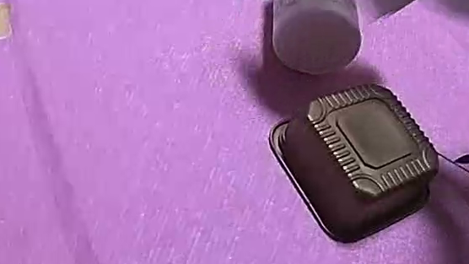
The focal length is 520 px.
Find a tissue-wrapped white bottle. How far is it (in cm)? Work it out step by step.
Position in the image: (318, 35)
Endpoints: (272, 5), (356, 5)
Span in pixels = 356 - 272 = 84 px
Real span ≈ 4.5 cm
Distance from the camera = focal length × real span / span in pixels = 520 × 4.5 / 84 = 27.9 cm
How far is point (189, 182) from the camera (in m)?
0.231
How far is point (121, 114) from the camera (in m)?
0.240
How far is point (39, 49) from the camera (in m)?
0.248
